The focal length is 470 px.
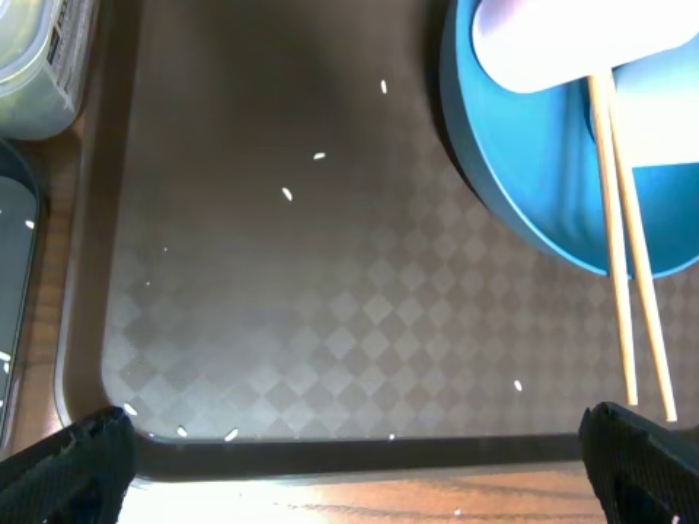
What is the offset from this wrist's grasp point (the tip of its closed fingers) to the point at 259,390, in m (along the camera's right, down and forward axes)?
(-0.041, 0.025, 0.120)

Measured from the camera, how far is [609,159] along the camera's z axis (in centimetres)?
23.2

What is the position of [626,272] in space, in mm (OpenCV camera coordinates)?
(138, 5, 232)

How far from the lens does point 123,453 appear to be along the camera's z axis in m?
0.10

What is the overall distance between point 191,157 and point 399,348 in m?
0.13

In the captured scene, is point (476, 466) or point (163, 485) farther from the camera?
point (476, 466)

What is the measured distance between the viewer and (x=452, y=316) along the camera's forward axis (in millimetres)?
248

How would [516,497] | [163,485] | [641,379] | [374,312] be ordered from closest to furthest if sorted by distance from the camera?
[163,485] → [374,312] → [516,497] → [641,379]

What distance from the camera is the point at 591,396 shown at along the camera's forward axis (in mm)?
280

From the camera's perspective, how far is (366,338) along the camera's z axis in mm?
232

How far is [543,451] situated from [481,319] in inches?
3.28

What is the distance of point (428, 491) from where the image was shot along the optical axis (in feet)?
0.81

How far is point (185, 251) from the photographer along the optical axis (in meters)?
0.20

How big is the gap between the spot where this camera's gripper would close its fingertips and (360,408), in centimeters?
14.1

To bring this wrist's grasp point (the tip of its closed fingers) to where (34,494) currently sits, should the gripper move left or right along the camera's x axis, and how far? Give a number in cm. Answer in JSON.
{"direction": "left", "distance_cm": 4.8}

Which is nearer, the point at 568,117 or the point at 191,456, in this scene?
the point at 191,456

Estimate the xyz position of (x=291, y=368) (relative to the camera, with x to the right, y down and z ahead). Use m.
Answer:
(-0.027, 0.050, 0.220)

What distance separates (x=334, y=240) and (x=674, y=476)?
0.569 ft

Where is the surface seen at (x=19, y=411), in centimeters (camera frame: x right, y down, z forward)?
(-12.9, 5.9, 18.5)

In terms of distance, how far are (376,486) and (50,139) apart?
21.5cm

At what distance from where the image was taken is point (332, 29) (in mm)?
228

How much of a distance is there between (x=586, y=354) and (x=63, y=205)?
0.28 meters

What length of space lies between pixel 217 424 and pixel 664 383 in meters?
0.20

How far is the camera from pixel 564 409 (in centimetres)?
27.2

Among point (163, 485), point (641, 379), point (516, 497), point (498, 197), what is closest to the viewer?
point (163, 485)

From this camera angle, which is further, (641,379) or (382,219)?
(641,379)

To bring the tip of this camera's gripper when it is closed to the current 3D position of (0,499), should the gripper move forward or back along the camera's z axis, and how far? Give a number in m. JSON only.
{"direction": "back", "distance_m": 0.030}
